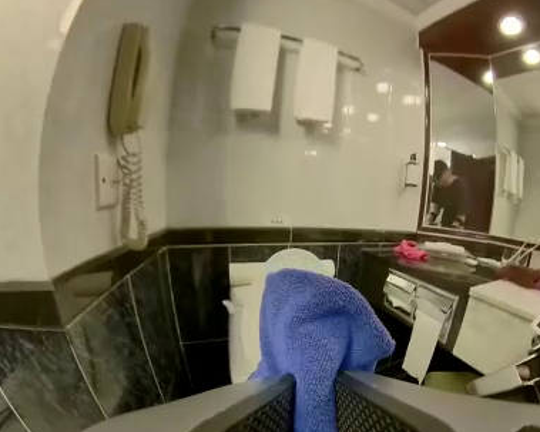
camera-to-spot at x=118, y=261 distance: 0.392 meters
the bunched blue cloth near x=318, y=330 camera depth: 0.085 meters
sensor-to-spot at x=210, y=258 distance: 0.803 meters
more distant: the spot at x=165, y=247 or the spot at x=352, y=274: the spot at x=352, y=274
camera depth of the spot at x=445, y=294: 0.478 meters
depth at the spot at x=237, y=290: 0.747 meters
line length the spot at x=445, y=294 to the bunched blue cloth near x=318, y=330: 0.655 meters
